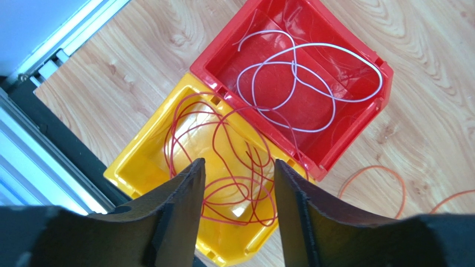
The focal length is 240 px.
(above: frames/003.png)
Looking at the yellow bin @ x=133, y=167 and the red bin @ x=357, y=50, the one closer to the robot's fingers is the yellow bin.
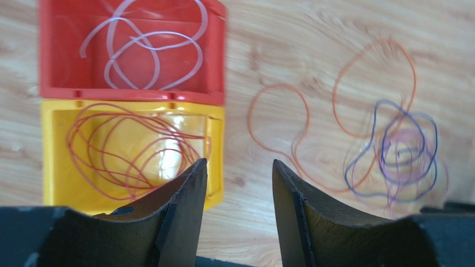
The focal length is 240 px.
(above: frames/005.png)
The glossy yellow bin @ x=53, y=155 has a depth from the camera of 0.231 m.
